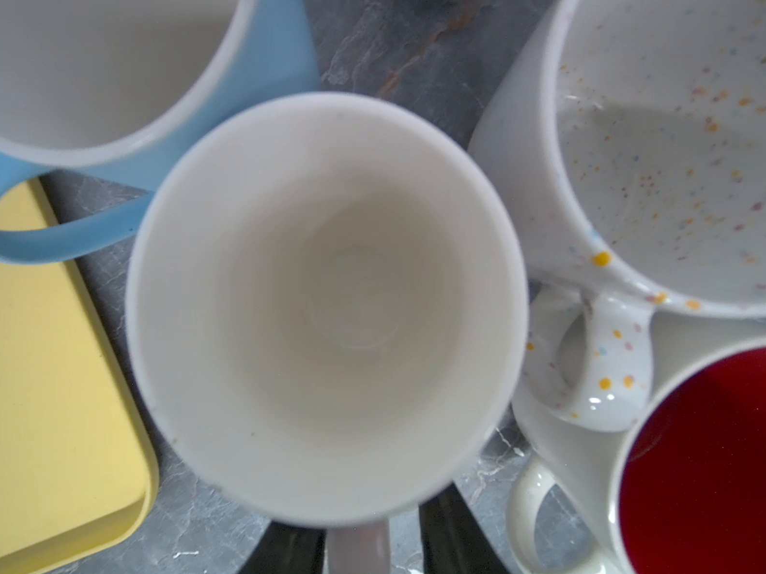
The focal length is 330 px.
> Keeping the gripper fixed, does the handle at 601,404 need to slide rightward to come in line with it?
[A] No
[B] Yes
[A] No
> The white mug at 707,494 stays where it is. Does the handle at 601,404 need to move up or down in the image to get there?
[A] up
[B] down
[B] down
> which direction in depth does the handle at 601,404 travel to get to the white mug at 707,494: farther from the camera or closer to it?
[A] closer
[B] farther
[B] farther
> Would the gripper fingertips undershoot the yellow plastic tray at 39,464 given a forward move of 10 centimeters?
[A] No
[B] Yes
[A] No
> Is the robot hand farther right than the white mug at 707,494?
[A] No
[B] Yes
[A] No
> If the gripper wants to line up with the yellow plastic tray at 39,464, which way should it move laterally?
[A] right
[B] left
[B] left
